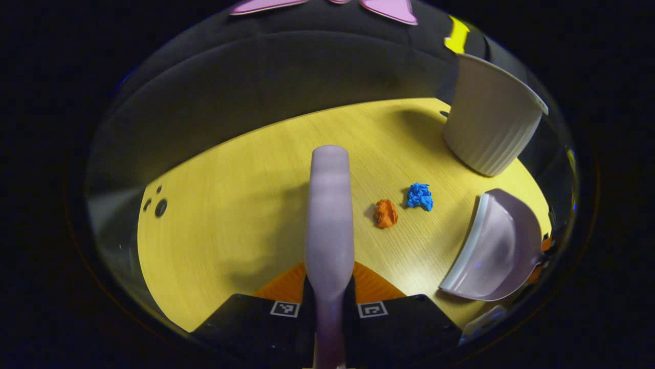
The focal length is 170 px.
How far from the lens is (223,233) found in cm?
19.4

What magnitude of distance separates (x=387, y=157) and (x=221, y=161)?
1.062ft

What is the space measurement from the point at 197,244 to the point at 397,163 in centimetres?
36.1

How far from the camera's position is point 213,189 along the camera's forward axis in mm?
243

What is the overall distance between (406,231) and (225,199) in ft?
0.899

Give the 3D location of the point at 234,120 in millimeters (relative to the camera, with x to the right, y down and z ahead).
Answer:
(-196, -162, 281)

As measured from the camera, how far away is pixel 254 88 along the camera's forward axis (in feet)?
0.774

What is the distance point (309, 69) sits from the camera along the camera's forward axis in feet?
0.791

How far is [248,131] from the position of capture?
33.7 centimetres

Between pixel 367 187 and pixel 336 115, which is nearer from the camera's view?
pixel 367 187

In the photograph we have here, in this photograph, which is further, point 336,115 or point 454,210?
point 336,115

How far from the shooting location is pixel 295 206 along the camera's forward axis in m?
0.219

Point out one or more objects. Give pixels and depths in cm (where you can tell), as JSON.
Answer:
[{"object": "orange scrap", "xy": [386, 213], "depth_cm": 18.9}, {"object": "broom", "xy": [330, 225], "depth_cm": 11.2}, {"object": "pale ribbed bin", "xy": [488, 128]}, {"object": "desk", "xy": [230, 205], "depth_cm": 22.3}]

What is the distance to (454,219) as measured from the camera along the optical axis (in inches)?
7.46

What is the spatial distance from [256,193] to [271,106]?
21.5 cm

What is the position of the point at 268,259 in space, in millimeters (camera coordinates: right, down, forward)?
(-72, 100, 175)

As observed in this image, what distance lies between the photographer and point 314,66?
237 millimetres

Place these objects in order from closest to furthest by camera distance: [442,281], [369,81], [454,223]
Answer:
[442,281] → [454,223] → [369,81]
